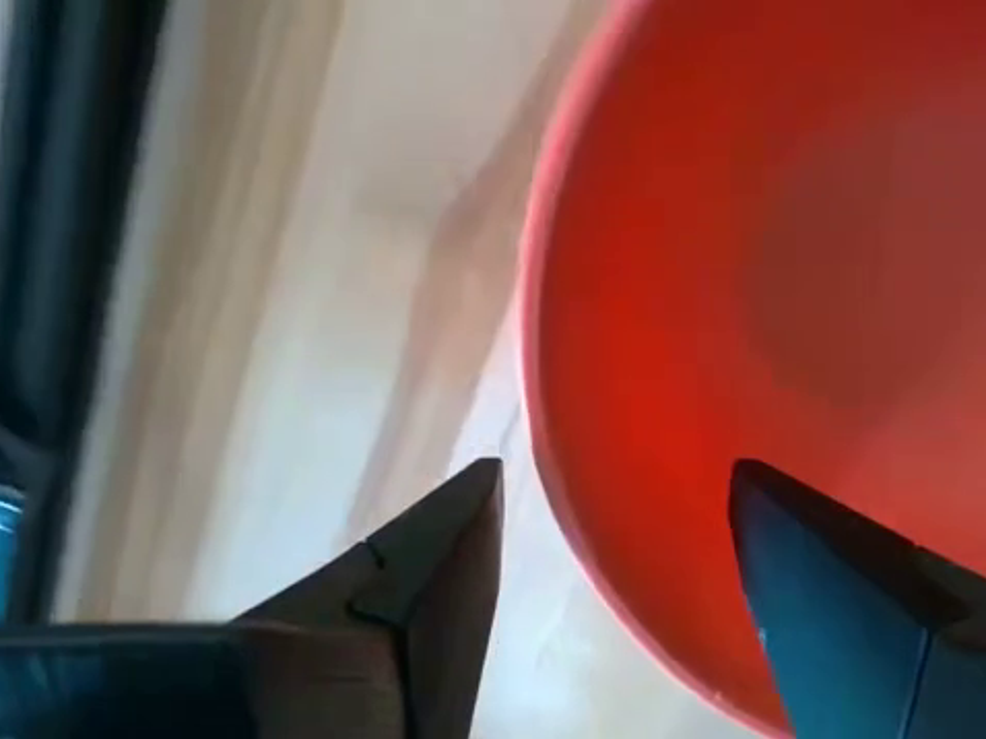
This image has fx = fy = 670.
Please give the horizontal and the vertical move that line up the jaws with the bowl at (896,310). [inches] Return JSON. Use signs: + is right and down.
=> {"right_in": 2.5, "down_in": -0.7}
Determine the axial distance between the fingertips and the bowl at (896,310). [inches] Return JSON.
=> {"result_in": 1.9}
